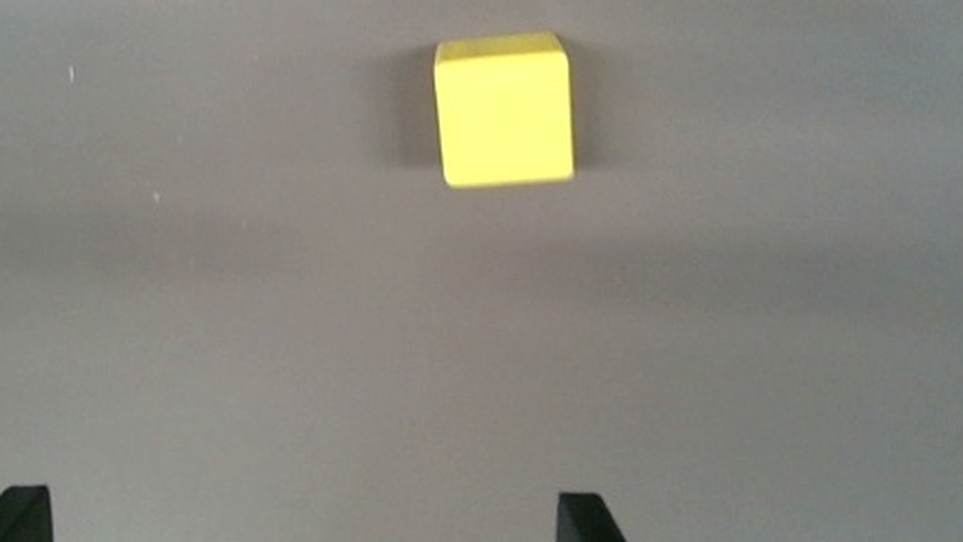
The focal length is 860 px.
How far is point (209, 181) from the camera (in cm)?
40.2
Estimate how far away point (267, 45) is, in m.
0.377
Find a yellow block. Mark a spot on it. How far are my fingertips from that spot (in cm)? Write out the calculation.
Where the fingertips would meet: at (312, 514), depth ≈ 16.4 cm
Yellow block: at (504, 87), depth ≈ 32.2 cm
Ahead = object depth − fingertip depth = 32.2 − 16.4 = 15.8 cm
Right of the fingertips ≈ 6.1 cm
Down from the fingertips ≈ -10.2 cm
Total distance = √(ahead² + right² + down²) = √(15.8² + 6.1² + (-10.2)²) = 19.8 cm
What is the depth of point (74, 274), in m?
0.427
